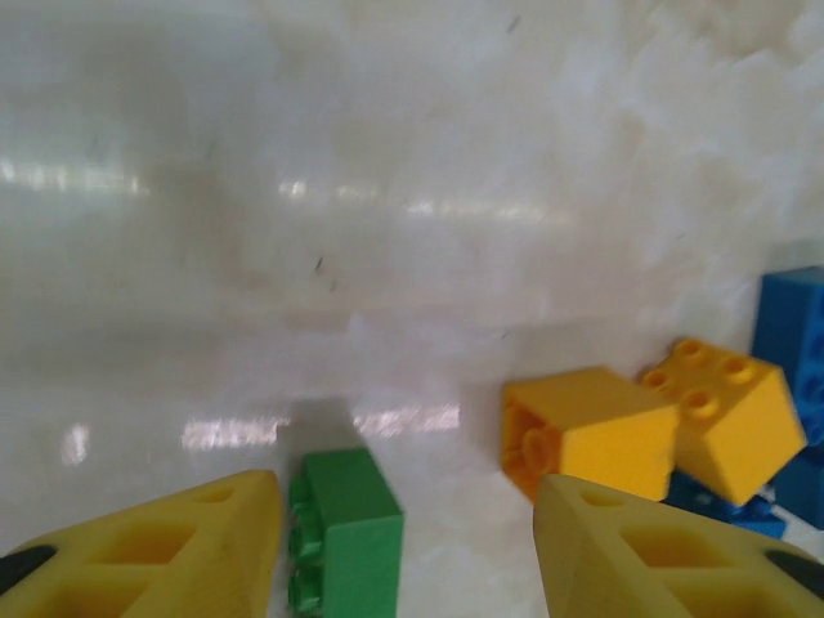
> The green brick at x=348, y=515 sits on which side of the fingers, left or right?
left
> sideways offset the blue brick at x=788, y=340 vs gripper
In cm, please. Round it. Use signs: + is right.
14
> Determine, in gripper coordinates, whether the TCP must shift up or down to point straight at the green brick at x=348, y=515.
down
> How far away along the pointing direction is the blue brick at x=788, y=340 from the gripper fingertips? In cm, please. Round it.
9
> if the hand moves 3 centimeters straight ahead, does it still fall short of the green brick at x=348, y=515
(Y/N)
N
